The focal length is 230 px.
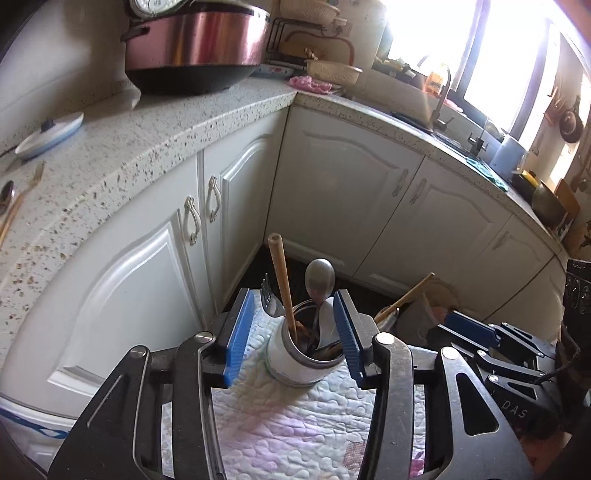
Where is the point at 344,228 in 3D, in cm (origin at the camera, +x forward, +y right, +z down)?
(88.6, 20.5, -5.2)

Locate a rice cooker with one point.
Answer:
(196, 48)

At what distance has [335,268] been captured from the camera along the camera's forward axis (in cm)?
105.2

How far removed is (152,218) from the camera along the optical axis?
0.871 ft

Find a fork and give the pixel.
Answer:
(270, 303)

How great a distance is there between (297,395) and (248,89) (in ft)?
2.12

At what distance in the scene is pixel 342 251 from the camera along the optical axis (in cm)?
96.4

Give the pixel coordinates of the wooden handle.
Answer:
(283, 284)

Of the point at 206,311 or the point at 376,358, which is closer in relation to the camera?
the point at 376,358

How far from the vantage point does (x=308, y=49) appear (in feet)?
2.15

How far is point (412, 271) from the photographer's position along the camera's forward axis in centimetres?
91.0

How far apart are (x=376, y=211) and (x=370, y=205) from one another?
0.103ft

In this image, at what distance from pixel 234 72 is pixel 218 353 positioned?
484mm

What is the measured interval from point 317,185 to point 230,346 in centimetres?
76.6

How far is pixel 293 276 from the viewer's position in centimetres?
104.7

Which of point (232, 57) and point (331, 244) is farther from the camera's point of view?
point (331, 244)

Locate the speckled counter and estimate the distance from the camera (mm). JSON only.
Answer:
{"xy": [129, 155], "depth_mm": 177}

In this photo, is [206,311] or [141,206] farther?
[206,311]

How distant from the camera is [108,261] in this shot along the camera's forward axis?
0.20 meters

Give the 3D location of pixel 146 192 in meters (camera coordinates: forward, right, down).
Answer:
(0.231, -0.177, -0.060)

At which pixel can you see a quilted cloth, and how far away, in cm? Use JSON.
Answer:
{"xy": [296, 425], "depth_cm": 24.9}

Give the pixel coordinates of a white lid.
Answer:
[48,133]

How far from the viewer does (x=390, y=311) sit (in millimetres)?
209
